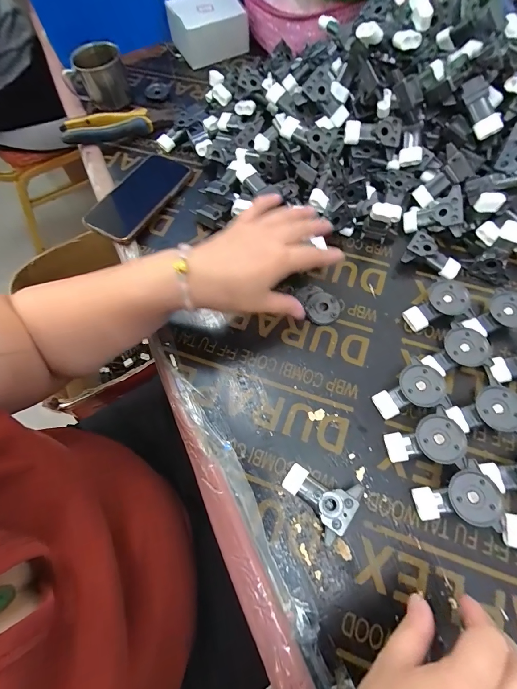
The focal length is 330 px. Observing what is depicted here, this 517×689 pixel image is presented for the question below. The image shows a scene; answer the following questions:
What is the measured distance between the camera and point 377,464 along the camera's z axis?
1.060 feet

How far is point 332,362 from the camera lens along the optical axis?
0.368m

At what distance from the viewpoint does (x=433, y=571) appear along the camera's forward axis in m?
0.285

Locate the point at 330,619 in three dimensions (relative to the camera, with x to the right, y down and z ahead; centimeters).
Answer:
(6.1, 23.3, 27.6)

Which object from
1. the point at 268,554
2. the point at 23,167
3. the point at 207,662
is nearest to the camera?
the point at 268,554

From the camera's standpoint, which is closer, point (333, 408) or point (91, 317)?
point (91, 317)

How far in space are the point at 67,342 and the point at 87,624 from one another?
0.761 feet

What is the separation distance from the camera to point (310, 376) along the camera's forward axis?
363 mm

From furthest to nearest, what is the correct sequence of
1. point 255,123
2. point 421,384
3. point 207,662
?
1. point 255,123
2. point 207,662
3. point 421,384

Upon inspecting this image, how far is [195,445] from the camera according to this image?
0.329m

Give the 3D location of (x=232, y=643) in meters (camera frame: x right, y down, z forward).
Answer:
(-0.030, 0.348, 0.379)

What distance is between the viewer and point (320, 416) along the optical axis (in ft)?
1.132

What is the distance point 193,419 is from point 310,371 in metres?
0.138

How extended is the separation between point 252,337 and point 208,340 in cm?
5.2

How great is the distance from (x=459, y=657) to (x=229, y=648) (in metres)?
0.295

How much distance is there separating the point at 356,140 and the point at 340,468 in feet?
1.298

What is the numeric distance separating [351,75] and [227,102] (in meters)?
0.178

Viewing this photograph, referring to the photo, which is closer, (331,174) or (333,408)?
(333,408)

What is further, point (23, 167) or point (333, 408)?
point (23, 167)

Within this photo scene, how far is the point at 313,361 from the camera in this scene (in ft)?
1.211

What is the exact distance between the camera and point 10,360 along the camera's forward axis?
11.73 inches

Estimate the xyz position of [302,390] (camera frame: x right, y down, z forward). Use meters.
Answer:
(0.049, 0.050, 0.358)

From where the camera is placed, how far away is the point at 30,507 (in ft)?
0.674
